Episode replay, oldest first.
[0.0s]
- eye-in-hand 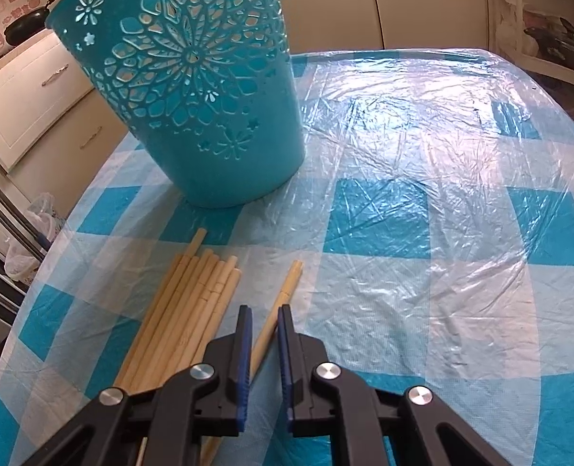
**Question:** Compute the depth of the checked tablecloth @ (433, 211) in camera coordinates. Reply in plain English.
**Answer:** The depth is 14.5 centimetres.

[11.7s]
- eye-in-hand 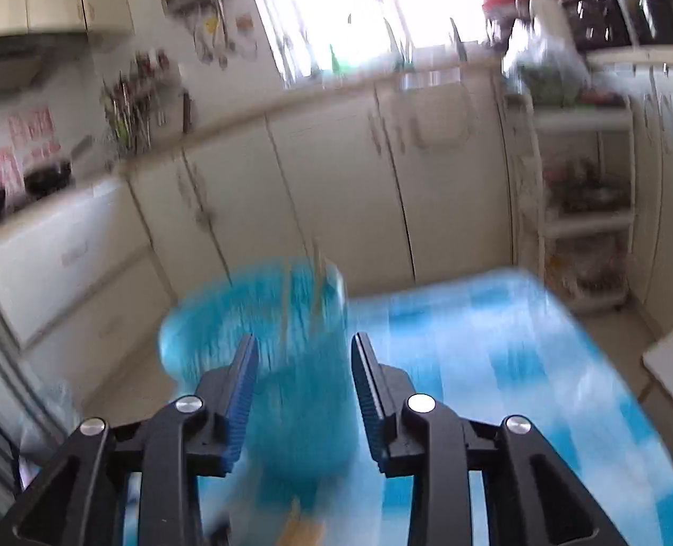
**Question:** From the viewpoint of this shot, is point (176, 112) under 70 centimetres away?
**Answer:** No.

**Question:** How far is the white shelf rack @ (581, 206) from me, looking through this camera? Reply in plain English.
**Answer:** Roughly 66.6 centimetres from the viewpoint.

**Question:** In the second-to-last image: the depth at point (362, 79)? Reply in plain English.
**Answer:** That's 25.5 centimetres.

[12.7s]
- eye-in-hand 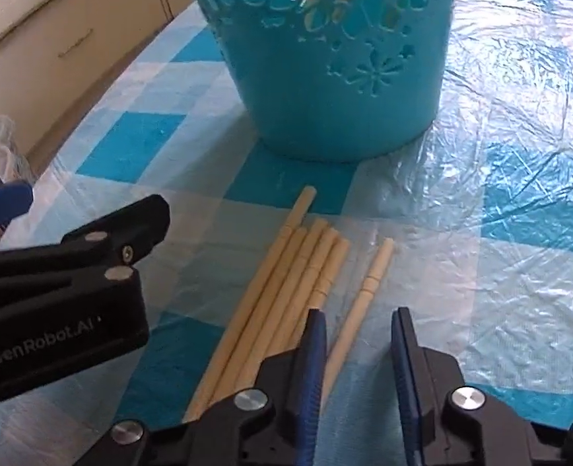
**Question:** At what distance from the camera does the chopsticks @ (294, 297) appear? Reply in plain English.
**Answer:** About 13.7 centimetres from the camera.

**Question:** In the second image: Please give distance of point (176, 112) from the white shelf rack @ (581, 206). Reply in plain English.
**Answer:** Approximately 179.4 centimetres.

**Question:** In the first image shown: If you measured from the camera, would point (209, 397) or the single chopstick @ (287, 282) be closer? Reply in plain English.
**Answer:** Point (209, 397), it seems.

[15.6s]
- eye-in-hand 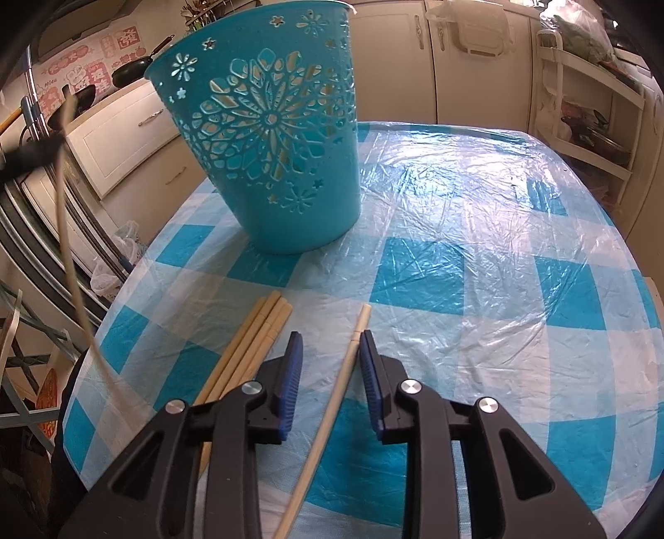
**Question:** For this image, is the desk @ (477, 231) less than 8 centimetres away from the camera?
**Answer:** No.

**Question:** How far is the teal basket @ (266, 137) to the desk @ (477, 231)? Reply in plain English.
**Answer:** Straight line: 15.1 centimetres.

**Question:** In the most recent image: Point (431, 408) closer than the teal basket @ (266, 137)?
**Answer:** Yes.

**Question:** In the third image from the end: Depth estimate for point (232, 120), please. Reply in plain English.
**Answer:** About 98.3 centimetres from the camera.

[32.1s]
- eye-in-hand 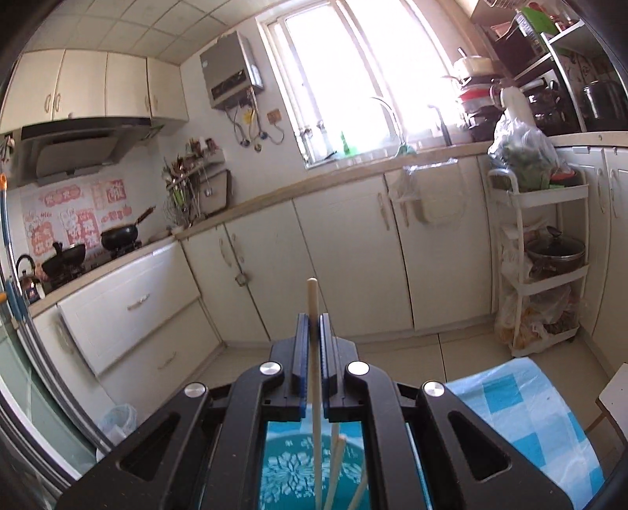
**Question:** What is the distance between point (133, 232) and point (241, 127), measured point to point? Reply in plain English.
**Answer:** My estimate is 96.1 centimetres.

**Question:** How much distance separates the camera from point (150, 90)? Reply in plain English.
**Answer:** That's 107.5 centimetres.

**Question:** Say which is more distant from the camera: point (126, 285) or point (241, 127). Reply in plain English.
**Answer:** The farther one is point (241, 127).

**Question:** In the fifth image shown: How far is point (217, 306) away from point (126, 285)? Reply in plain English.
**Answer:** Roughly 53.9 centimetres.

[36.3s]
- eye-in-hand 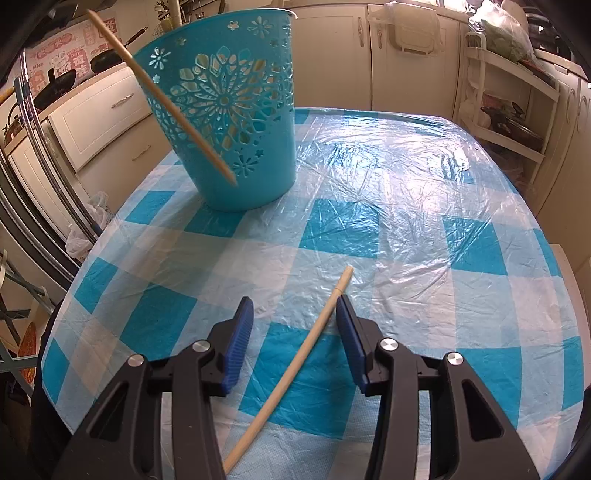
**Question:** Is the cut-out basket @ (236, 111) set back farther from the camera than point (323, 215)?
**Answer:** No.

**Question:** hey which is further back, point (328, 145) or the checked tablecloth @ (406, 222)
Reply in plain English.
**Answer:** Point (328, 145), it's more distant.

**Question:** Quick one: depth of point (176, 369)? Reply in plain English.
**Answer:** I'd say 6.1 centimetres.

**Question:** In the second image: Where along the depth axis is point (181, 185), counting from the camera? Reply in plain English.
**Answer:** Somewhere near 112.9 centimetres.

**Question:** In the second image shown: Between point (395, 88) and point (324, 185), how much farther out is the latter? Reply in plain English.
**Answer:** Roughly 20.6 centimetres farther from the camera.

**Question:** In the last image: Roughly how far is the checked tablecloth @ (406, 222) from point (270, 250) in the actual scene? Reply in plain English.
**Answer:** About 10.6 centimetres, straight-line.

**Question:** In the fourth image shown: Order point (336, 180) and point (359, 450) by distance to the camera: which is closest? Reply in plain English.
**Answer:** Point (359, 450), by the look of it.

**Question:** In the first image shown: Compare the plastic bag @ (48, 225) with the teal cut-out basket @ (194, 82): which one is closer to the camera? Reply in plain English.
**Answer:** It's the teal cut-out basket.

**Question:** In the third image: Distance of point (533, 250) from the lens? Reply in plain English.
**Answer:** Estimated at 12.8 centimetres.

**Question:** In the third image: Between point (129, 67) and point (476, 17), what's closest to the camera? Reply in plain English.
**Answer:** Point (476, 17) is closest.

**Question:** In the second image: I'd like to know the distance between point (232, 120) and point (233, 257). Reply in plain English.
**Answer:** Close to 53.8 centimetres.

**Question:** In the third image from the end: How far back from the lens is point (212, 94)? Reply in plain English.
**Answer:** It's roughly 8.6 centimetres from the lens.

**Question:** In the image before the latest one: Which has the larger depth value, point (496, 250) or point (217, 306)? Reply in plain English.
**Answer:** Probably point (217, 306).

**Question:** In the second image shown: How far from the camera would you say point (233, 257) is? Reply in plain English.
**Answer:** 125.7 centimetres, roughly.

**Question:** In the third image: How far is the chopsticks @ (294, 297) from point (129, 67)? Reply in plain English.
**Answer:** Just about 25.2 centimetres.

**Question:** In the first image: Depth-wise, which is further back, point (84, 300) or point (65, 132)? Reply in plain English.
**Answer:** The farther one is point (65, 132).

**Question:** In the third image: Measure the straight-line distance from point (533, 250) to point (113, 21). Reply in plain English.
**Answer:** It's about 135.8 centimetres.

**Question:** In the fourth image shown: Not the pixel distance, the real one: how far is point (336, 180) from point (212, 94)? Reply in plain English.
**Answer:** Somewhere around 9.0 centimetres.

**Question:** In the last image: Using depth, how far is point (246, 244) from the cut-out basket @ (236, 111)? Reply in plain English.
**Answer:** My estimate is 9.6 centimetres.

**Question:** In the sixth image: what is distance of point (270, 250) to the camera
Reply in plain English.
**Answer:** Approximately 16.2 centimetres.

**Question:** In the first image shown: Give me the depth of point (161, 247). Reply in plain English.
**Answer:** Somewhere near 17.8 centimetres.

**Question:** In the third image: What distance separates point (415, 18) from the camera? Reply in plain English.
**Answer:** 12.4 centimetres.

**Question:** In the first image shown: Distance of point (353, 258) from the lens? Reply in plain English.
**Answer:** 14.0 centimetres or so.

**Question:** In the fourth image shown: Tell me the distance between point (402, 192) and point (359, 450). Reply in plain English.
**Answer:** ~19.2 centimetres

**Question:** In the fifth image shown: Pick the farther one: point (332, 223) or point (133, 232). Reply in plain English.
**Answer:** point (133, 232)

